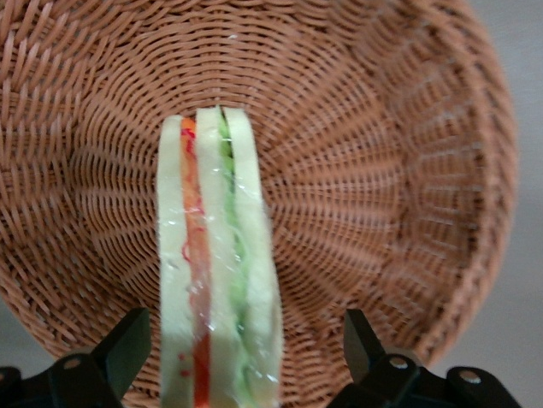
the spot at 228,299-to-spot at 151,144 depth gap - 75 mm
pixel of the sandwich - 216,272
deeper object, the spot at 116,332 vs the spot at 433,210 - the spot at 433,210
